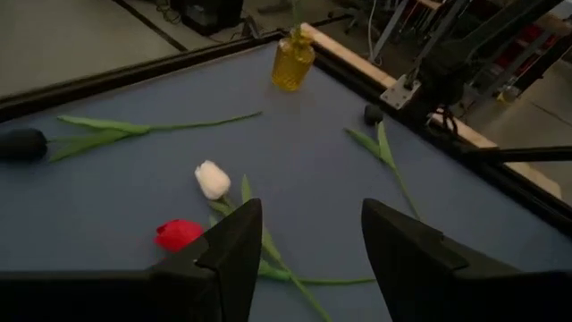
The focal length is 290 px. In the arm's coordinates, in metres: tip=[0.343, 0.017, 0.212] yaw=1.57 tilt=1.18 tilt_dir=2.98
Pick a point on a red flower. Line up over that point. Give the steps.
Red flower: pixel (179, 234)
Where the gripper would land: below the picture
Gap right in the picture: about -0.052 m
Gap up in the picture: about 0.084 m
Picture right, in the arm's axes = (cos(yaw), sin(yaw)) = (cos(1.57), sin(1.57)) = (0.001, 1.000)
Picture up, in the arm's axes = (-sin(yaw), cos(yaw)) = (-1.000, 0.001)
Move = gap right * picture right + gap up * picture up = -0.052 * (0.001, 1.000) + 0.084 * (-1.000, 0.001) = (-0.084, -0.052) m
Target = tip + move = (0.343, 0.017) + (-0.084, -0.052) = (0.259, -0.035) m
Distance to move = sqrt((-0.084)^2 + (-0.052)^2) = 0.099 m
Lined up before the move (within 0.02 m)? 0.099 >= 0.02, so no
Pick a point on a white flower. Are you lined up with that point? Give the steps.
White flower: pixel (213, 179)
Where the gripper would land: below the picture
Gap right in the picture: about -0.034 m
Gap up in the picture: about 0.163 m
Picture right, in the arm's axes = (cos(yaw), sin(yaw)) = (cos(1.57), sin(1.57)) = (0.001, 1.000)
Picture up, in the arm's axes = (-sin(yaw), cos(yaw)) = (-1.000, 0.001)
Move = gap right * picture right + gap up * picture up = -0.034 * (0.001, 1.000) + 0.163 * (-1.000, 0.001) = (-0.163, -0.034) m
Target = tip + move = (0.343, 0.017) + (-0.163, -0.034) = (0.180, -0.017) m
Distance to move = sqrt((-0.163)^2 + (-0.034)^2) = 0.167 m
Lined up (within 0.02 m)? 0.167 >= 0.02, so no
